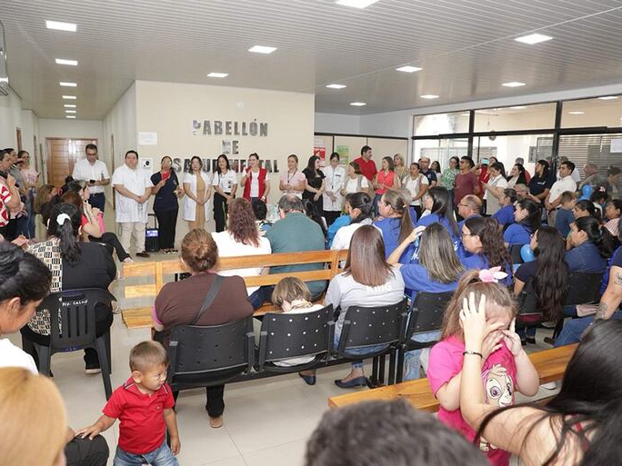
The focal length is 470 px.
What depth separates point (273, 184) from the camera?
9.78 meters

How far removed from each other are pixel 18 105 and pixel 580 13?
13.6 metres

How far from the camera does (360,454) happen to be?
23.8 inches

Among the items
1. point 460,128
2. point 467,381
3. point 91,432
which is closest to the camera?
point 467,381

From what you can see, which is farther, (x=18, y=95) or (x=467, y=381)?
(x=18, y=95)

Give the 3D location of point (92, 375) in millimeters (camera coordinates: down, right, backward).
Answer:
(1079, -1653, -3550)

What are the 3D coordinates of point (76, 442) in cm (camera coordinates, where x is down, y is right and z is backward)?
(85, -94, -189)

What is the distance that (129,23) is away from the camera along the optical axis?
4.99m

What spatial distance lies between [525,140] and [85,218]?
9.76 meters

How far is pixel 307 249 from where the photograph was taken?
407 centimetres

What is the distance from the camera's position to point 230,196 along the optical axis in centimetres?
851

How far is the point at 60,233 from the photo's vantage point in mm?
2957

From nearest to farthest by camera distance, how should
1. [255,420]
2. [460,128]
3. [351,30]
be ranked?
1. [255,420]
2. [351,30]
3. [460,128]

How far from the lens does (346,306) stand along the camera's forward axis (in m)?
3.05

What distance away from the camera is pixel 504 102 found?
10.9 m

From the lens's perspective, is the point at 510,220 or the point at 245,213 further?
the point at 510,220

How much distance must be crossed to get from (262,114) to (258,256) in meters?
6.48

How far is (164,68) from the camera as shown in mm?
7425

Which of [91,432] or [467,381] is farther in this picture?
[91,432]

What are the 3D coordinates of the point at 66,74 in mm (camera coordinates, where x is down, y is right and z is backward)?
(-2849, -4373, -8401)

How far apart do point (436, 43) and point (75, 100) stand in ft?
34.9

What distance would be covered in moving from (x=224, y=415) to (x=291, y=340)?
2.54 ft

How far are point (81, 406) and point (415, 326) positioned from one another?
7.47 feet
